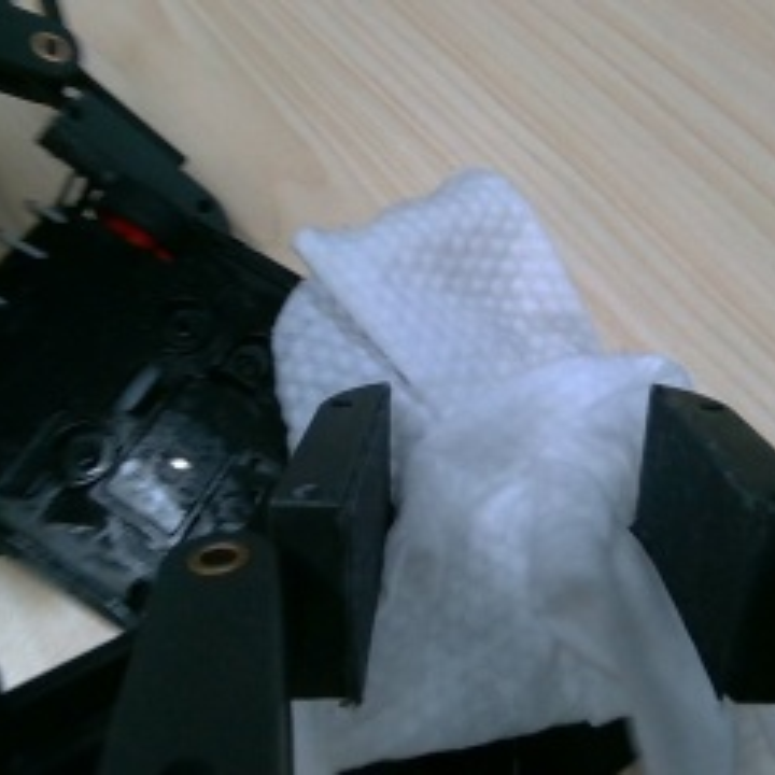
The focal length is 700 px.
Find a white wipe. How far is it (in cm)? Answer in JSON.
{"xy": [531, 640], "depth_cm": 9.0}
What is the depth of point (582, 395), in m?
0.101
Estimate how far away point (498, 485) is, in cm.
9.5
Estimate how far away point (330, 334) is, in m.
0.104
